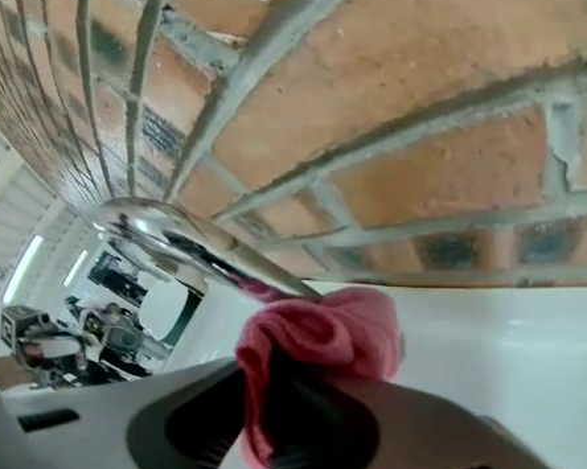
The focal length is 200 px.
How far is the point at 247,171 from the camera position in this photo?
140 millimetres

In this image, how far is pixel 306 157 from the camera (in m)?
0.113

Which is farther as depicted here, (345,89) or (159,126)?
(159,126)

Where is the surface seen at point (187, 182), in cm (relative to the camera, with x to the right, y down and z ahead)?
(-10.7, -5.5, 18.3)

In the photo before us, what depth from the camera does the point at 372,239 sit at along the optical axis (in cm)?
15.1

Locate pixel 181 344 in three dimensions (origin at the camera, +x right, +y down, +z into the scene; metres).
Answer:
(-0.308, 0.311, 0.454)

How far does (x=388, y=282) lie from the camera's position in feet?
0.626

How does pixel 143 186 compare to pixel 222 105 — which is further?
pixel 143 186

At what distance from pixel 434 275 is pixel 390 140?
122 mm

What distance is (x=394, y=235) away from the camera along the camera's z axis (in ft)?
0.450

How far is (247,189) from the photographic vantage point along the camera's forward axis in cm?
15.8

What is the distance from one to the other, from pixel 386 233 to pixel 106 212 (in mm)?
183

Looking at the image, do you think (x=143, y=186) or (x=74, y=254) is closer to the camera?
(x=143, y=186)

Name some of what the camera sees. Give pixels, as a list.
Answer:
- cloth (325, 333)

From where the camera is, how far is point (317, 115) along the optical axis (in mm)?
90

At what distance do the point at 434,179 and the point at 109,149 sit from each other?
32.1cm

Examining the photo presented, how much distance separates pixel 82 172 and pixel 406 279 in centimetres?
61.7

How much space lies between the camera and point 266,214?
179 mm
